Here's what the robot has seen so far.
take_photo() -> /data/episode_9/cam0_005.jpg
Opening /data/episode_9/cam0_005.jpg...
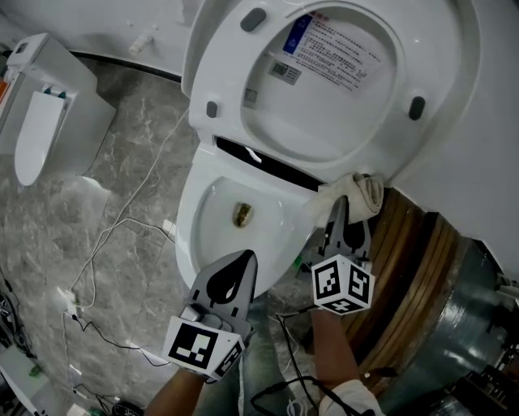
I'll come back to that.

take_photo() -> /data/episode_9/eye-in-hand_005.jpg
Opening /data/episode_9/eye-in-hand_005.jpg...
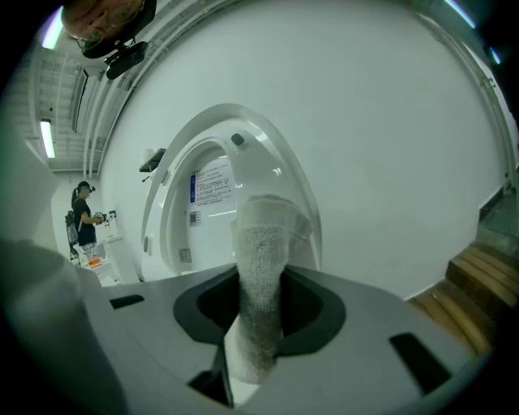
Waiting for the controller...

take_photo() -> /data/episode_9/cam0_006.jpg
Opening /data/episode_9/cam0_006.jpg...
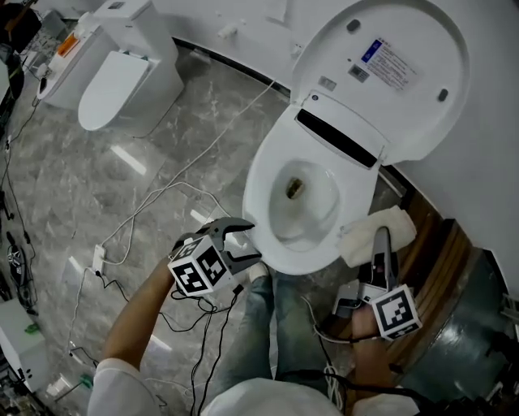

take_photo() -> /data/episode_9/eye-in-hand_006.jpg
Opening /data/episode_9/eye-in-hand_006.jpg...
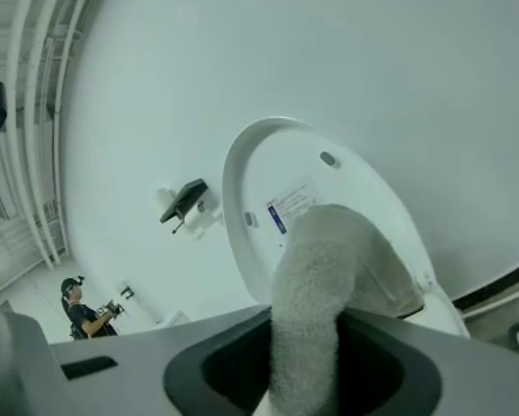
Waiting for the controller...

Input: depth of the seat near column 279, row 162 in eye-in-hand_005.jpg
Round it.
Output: roughly 18 cm
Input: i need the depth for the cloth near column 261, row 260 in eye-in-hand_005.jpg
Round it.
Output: roughly 8 cm
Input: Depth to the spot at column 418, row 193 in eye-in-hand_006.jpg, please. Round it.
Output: roughly 45 cm
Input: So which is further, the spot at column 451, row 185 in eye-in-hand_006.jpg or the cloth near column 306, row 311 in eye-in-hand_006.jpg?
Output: the spot at column 451, row 185 in eye-in-hand_006.jpg
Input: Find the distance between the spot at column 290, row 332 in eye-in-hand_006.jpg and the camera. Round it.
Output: roughly 8 cm
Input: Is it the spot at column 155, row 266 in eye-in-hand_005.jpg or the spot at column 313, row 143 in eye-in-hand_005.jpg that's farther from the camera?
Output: the spot at column 313, row 143 in eye-in-hand_005.jpg
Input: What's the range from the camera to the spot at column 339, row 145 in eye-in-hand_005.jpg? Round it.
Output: roughly 33 cm
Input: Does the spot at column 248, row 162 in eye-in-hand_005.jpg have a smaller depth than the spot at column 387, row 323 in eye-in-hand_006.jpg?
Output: no
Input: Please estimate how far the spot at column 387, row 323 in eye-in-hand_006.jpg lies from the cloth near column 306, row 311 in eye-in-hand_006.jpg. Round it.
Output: roughly 4 cm
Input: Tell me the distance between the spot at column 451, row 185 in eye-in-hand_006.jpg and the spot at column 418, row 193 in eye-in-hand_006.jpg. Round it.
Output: roughly 10 cm
